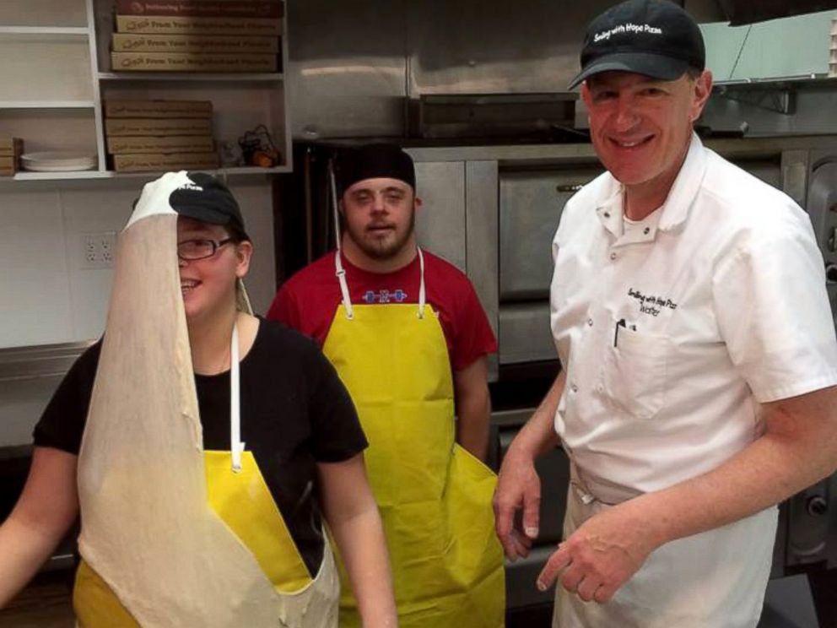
**quick q: the white wall shelf at (x=137, y=175) farther from cam than the spot at pixel (x=225, y=392)? Yes or no?**
yes

**What depth would a depth sensor at the camera report for the white apron string at (x=234, y=404)? (Unit: m) Number only.**
2.3

**Tell me if the white plate at (x=56, y=161) is farther away than the black t-shirt at (x=270, y=420). Yes or no?**
yes

**How far away from the viewer does the spot at pixel (x=371, y=311) sit? (Unit: m) Number only.**
3.1

**I'd like the distance from the camera to the eyeglasses. (Unit: m) Number only.**
2.3

**3 m: is the spot at pixel (x=176, y=275) farther than that from the camera? Yes or no?**
no

